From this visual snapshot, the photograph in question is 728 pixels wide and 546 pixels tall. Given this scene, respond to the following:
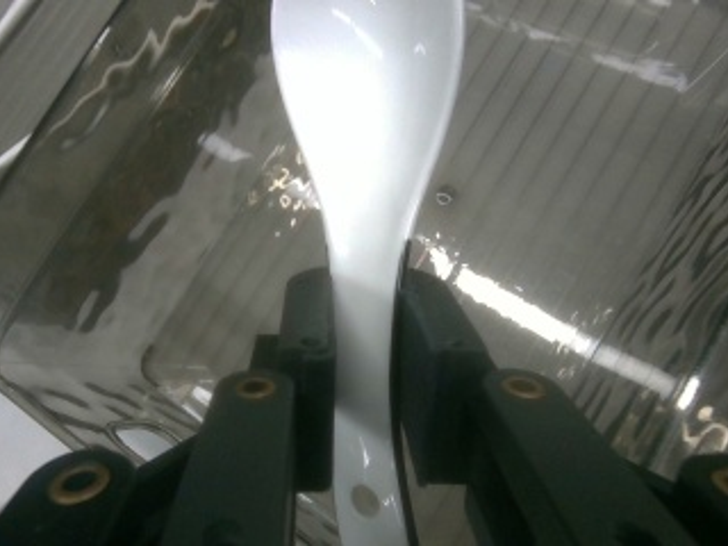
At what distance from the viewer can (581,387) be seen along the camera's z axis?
0.181m

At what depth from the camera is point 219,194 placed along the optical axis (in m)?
0.213

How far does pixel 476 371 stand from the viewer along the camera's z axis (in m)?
0.075

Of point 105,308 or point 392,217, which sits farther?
point 105,308

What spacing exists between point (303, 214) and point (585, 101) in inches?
4.76

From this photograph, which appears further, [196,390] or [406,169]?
[196,390]

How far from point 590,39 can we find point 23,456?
0.295 meters

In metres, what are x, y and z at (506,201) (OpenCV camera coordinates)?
(0.055, -0.028, 0.198)

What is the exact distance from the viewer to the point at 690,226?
188 millimetres

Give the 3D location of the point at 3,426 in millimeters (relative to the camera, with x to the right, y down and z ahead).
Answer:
(-159, 68, 203)

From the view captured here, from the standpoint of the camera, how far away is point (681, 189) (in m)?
0.192

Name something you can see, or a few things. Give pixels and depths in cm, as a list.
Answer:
- white spoon (365,126): 8.1 cm
- ribbed bin floor (565,194): 19.7 cm

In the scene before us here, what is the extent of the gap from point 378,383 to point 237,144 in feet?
0.526

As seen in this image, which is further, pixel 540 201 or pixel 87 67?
pixel 540 201

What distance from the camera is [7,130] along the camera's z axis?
0.234m

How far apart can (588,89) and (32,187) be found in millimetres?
207

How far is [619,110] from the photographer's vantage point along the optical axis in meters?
0.202

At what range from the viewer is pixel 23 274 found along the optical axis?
0.161m
